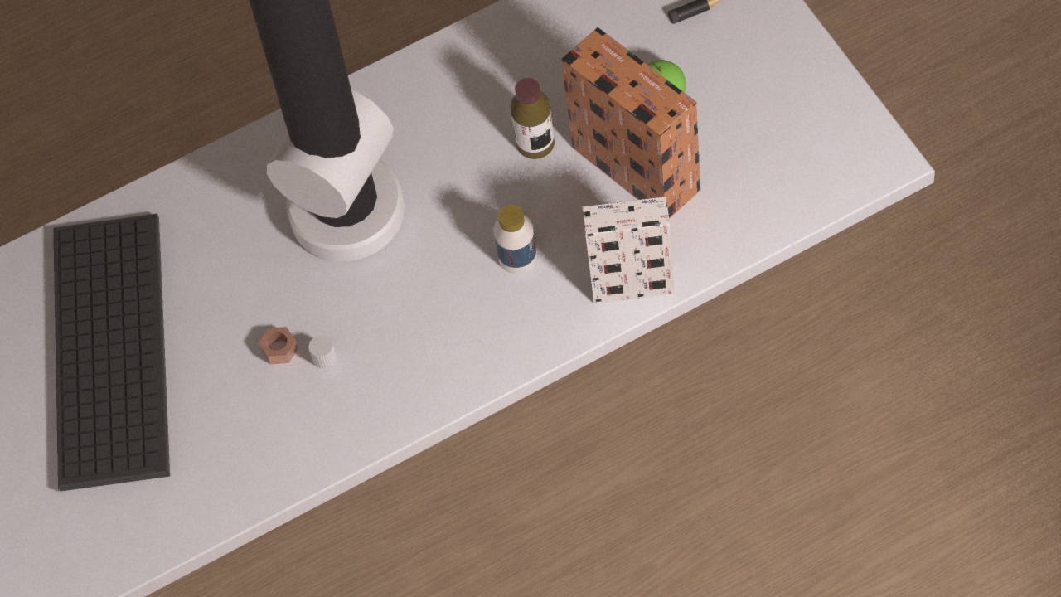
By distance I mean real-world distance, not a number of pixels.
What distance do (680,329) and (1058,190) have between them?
617 millimetres

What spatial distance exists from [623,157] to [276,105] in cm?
114.7

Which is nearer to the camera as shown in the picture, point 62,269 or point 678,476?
point 62,269

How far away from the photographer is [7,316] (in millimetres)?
3100

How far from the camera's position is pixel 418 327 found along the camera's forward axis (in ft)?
9.987

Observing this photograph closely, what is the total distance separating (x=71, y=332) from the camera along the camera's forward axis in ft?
10.042

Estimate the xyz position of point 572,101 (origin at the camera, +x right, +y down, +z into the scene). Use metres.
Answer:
(0.050, -0.236, 3.050)

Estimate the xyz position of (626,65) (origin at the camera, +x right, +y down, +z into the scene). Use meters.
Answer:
(0.112, -0.271, 2.972)

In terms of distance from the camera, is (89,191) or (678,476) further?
(89,191)

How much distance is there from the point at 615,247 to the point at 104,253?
64.4cm

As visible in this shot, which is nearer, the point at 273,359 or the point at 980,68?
the point at 273,359

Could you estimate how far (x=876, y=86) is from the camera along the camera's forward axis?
13.075ft

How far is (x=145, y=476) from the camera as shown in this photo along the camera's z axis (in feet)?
9.723

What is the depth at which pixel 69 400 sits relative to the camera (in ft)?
9.891

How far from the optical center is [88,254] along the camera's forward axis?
3.114m

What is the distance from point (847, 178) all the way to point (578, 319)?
37.5 cm

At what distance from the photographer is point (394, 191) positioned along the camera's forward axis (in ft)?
10.173
